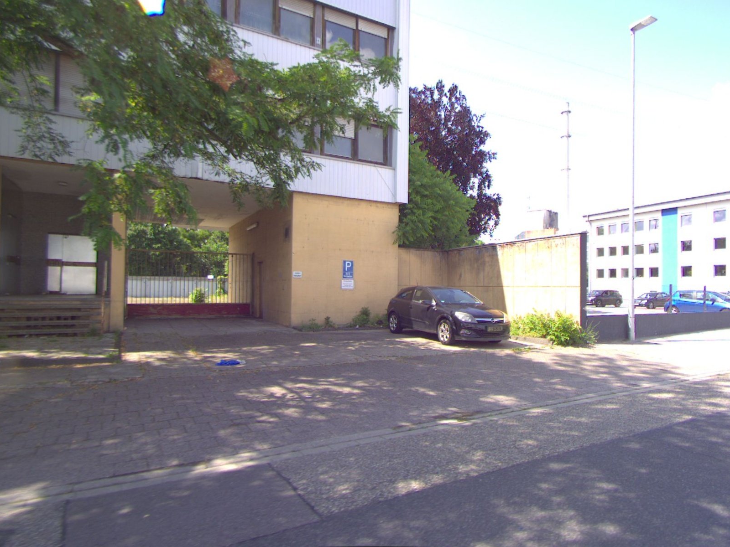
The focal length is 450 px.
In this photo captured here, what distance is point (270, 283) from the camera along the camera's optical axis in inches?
632

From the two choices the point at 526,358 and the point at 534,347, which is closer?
the point at 526,358

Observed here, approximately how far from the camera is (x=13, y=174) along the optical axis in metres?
12.9

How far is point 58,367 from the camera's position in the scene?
24.6 feet

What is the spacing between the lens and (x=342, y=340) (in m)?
11.5

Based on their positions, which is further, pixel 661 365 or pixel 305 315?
pixel 305 315

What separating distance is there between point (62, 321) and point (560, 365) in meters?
11.2

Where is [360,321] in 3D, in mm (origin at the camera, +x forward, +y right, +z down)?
(14478, -136, 1485)

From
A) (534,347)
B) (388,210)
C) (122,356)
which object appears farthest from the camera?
(388,210)

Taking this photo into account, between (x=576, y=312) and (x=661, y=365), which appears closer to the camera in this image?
(x=661, y=365)

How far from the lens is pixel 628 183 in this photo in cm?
1272

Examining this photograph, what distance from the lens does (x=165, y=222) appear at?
6.48m

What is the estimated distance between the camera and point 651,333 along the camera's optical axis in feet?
44.9

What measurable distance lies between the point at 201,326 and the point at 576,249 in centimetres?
1112

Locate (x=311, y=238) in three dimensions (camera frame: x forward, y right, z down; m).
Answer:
(14.61, -1.72, -1.08)

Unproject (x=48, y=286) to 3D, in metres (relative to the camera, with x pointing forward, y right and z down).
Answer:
(15.34, -10.63, 0.43)

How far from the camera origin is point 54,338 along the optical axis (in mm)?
10092

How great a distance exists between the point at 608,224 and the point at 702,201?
1263 cm

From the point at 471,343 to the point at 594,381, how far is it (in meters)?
3.91

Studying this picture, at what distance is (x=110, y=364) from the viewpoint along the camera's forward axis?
7.81 meters

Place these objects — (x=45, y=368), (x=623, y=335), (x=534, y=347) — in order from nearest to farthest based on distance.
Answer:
(x=45, y=368) → (x=534, y=347) → (x=623, y=335)

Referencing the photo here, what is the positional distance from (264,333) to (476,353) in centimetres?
602

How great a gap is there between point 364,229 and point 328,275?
2.02 m
